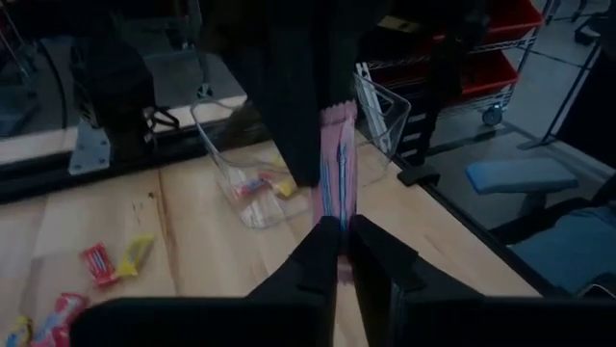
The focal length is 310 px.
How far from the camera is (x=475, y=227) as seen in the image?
1.252ft

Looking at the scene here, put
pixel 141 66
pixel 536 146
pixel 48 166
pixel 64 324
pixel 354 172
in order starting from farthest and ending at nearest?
pixel 536 146
pixel 48 166
pixel 141 66
pixel 64 324
pixel 354 172

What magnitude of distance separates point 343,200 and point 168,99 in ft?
8.037

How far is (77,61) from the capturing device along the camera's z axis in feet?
1.172

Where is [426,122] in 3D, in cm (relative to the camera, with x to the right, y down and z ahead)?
(24.7, -11.3, 65.7)

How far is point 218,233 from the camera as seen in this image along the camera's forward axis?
0.371m

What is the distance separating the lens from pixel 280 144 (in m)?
0.126

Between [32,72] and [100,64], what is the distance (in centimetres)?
317.4

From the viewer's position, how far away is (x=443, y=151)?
2.009m

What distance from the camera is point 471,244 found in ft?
1.186

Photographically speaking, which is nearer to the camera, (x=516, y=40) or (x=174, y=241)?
(x=174, y=241)

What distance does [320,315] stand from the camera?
42 millimetres

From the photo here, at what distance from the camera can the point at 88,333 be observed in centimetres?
3.6

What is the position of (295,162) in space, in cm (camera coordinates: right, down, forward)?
(-0.6, -0.5, 12.2)

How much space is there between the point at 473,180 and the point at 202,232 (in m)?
0.634

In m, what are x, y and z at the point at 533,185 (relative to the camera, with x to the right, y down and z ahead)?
(0.529, 0.022, 0.730)

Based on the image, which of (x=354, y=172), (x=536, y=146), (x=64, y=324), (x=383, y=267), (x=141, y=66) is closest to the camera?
(x=383, y=267)

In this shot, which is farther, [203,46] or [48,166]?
[48,166]

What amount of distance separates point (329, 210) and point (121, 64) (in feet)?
1.239

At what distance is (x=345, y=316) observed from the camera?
295mm

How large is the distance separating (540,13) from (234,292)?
2328 millimetres

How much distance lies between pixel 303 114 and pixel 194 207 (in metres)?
0.332

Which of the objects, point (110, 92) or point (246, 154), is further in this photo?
point (246, 154)
